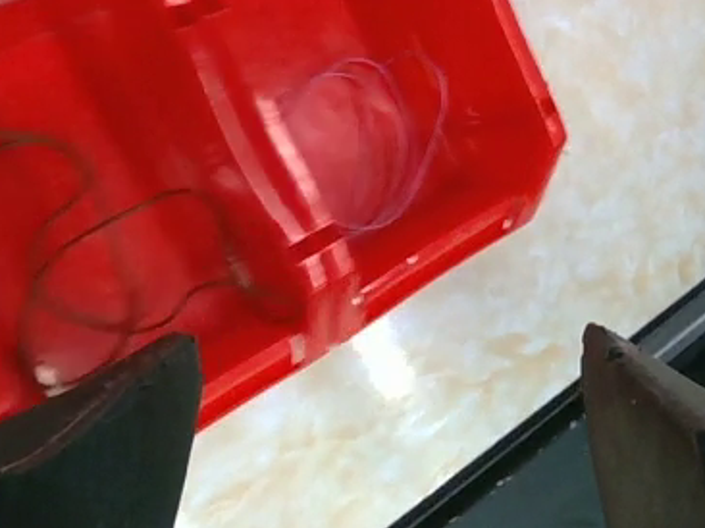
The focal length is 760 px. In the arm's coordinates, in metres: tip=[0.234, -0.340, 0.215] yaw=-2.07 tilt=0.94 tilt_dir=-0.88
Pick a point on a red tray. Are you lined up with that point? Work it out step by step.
Red tray: at (253, 105)
Going straight down, the gripper lands at: (187, 286)
Offset right in the image ≈ 0.008 m
Offset up in the image ≈ 0.067 m
Image right, in the arm's axes = (cos(yaw), sin(yaw)) = (cos(-2.07), sin(-2.07)) = (-0.479, -0.878)
Image up, in the arm's axes = (-sin(yaw), cos(yaw)) = (0.878, -0.479)
Move = offset right * image right + offset up * image up = 0.008 * (-0.479, -0.878) + 0.067 * (0.878, -0.479) = (0.055, -0.039) m
Target = tip + move = (0.234, -0.340) + (0.055, -0.039) = (0.289, -0.379) m
Length of the move = sqrt(0.055^2 + (-0.039)^2) = 0.067 m
Lined up (within 0.02 m)? 0.067 >= 0.02, so no
